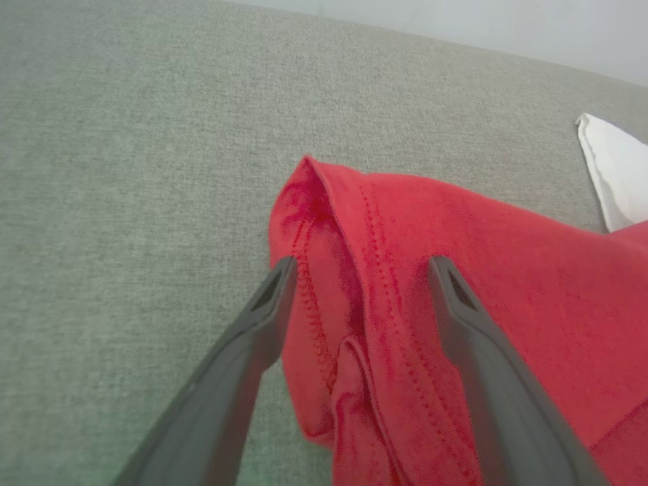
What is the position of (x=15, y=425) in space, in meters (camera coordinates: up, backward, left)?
(-0.050, -0.090, 0.084)

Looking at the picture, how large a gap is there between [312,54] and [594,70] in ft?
1.648

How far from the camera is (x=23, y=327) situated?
10.2cm

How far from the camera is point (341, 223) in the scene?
105 millimetres

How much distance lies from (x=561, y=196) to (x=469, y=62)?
0.128 m

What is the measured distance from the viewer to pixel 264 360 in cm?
8.1

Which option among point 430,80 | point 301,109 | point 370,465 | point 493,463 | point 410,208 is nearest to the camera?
point 493,463

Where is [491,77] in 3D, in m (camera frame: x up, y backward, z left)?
(0.120, -0.224, -0.120)

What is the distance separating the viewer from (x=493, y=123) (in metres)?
0.191

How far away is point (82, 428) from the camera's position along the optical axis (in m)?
0.092

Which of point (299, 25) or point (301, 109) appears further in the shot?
point (299, 25)

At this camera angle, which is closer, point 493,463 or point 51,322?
point 493,463

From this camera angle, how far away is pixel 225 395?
0.065 meters

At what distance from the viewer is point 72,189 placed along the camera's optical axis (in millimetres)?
126

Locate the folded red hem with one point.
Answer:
(331, 222)

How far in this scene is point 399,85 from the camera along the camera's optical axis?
0.636 feet

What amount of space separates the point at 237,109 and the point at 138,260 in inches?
3.30

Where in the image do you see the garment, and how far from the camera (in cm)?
(534, 284), 10.3 cm

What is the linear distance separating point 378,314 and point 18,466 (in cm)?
10.6
